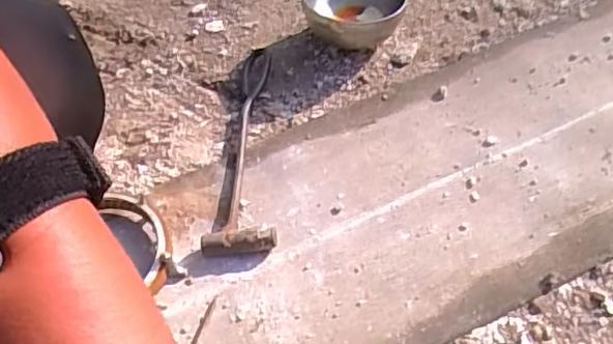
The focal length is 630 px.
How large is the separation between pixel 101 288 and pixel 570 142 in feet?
1.908

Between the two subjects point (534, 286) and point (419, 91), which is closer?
point (534, 286)

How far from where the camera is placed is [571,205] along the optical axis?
61.9cm

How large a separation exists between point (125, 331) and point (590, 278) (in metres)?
0.499

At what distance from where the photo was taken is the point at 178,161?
0.739 m

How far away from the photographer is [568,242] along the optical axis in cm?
59.8

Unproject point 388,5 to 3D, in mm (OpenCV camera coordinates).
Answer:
(98, -199, 757)

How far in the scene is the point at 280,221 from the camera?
0.656 metres

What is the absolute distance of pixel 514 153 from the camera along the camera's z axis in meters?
0.662

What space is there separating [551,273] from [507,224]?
6.2 cm

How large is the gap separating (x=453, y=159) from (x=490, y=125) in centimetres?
6.1

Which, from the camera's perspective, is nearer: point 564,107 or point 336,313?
point 336,313

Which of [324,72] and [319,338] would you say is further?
[324,72]

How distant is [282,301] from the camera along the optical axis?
23.75 inches

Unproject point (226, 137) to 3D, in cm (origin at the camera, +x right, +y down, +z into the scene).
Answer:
(-9.5, -4.1, 74.8)

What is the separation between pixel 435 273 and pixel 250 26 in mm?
437

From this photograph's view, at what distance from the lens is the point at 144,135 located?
771mm

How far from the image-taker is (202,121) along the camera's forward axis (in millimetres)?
773

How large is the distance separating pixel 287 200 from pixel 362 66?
0.208 meters

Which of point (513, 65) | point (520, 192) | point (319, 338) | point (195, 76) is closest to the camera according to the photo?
point (319, 338)

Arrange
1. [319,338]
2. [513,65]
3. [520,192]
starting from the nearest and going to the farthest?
1. [319,338]
2. [520,192]
3. [513,65]

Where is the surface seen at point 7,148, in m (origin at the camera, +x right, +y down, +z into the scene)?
(-0.093, -0.007, 0.198)

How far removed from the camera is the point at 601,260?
0.583 metres
